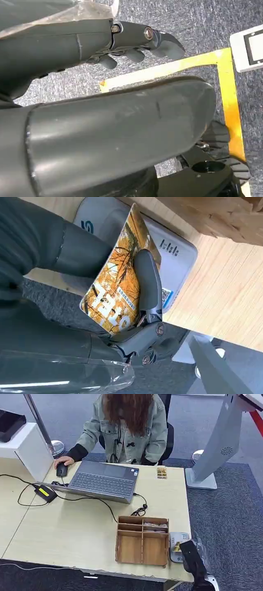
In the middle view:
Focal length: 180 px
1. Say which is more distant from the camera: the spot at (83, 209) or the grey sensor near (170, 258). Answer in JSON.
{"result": "grey sensor near (170, 258)"}
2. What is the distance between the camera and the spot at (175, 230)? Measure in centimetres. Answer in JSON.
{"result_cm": 20.1}
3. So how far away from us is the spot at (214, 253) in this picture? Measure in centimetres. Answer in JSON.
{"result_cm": 23.0}
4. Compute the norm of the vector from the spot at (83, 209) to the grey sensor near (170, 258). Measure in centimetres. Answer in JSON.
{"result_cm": 9.2}
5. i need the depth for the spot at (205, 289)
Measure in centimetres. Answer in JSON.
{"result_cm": 25.1}
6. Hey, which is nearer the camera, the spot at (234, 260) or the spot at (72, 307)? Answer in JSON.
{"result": "spot at (234, 260)"}
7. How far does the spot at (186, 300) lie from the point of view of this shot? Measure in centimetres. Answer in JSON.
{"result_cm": 24.7}
